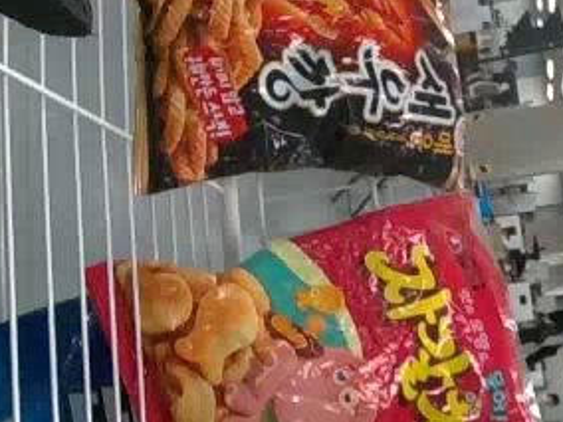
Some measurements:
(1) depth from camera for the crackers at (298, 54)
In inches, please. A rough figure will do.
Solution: Approx. 17 in.
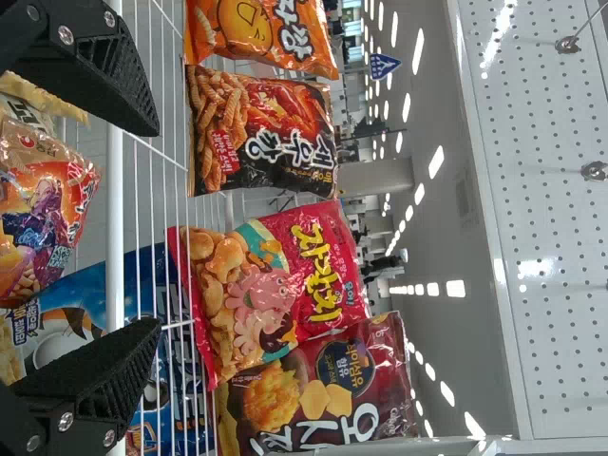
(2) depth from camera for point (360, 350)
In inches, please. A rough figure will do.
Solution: Approx. 17 in.
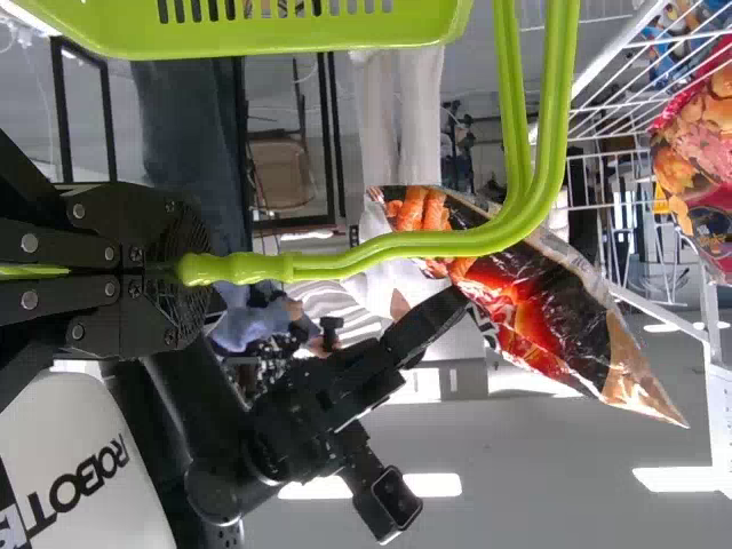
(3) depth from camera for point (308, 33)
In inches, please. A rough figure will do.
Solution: Approx. 11 in.
